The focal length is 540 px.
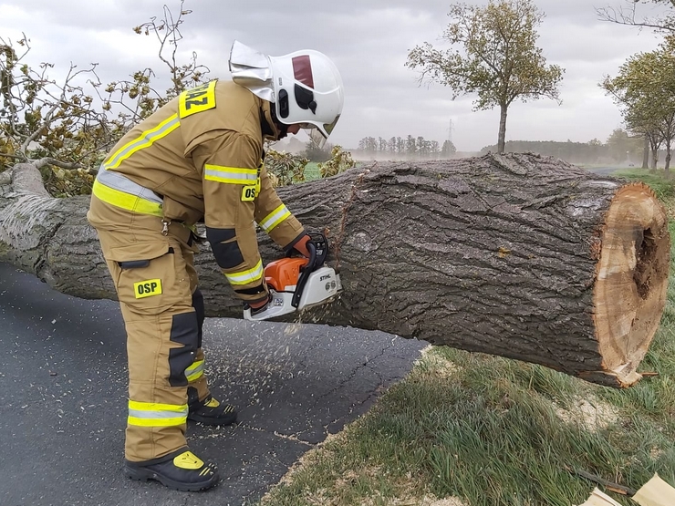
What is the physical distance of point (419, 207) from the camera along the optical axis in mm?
2471

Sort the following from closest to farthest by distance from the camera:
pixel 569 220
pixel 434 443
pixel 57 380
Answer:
pixel 569 220, pixel 434 443, pixel 57 380

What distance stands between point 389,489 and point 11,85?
5.23 m

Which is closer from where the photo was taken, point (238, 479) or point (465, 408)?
point (238, 479)

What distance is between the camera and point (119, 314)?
4.21 meters

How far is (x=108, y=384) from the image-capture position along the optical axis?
3209mm

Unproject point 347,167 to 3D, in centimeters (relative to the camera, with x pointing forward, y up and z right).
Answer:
(583, 92, 10)

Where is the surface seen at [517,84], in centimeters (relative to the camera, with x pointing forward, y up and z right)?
(2103, 636, 674)

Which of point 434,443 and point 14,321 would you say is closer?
point 434,443

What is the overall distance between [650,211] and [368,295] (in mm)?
1179

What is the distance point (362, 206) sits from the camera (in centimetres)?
257

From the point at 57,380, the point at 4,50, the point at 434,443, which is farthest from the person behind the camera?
the point at 4,50

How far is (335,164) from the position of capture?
5586 millimetres

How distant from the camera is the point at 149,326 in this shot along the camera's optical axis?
7.40 feet

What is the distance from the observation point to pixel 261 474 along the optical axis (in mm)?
2476

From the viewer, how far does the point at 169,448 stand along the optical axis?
230 centimetres

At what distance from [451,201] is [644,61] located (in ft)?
53.9

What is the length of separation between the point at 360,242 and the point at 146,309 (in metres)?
1.01

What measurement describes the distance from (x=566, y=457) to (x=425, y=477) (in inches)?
25.7

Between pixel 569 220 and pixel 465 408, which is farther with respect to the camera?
pixel 465 408

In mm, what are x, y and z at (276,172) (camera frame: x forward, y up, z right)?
(5774, 861, -654)

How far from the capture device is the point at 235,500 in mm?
2279

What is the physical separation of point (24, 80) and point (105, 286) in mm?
3184
